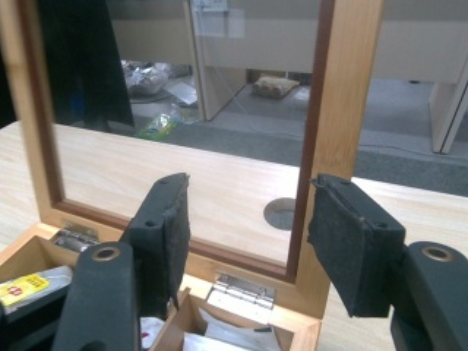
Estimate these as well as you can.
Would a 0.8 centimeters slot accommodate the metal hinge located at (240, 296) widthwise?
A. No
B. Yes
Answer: A
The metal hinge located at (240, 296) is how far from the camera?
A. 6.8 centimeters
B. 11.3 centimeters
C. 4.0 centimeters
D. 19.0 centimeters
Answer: D
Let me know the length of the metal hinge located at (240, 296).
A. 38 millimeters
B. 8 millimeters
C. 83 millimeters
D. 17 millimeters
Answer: A
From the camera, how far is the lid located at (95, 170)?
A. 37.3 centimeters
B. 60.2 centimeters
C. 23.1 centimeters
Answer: C
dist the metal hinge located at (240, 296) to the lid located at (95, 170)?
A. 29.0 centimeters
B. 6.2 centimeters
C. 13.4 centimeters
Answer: C
